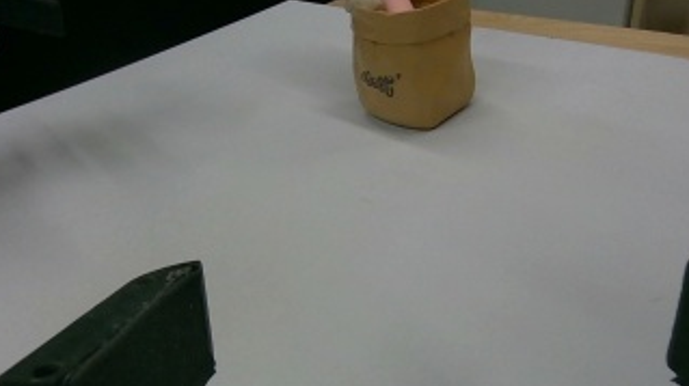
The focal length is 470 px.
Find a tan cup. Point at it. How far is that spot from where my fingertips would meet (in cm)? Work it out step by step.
Where the fingertips would meet: at (433, 272), depth ≈ 11.2 cm
Tan cup: at (411, 46), depth ≈ 27.9 cm
Forward = object depth − fingertip depth = 27.9 − 11.2 = 16.7 cm
Right of the fingertips ≈ 0.0 cm
Down from the fingertips ≈ -12.5 cm
Distance = √(forward² + right² + down²) = √(16.7² + 0.0² + (-12.5)²) = 20.9 cm
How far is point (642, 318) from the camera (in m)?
0.179
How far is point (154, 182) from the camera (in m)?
0.323
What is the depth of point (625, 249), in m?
0.207
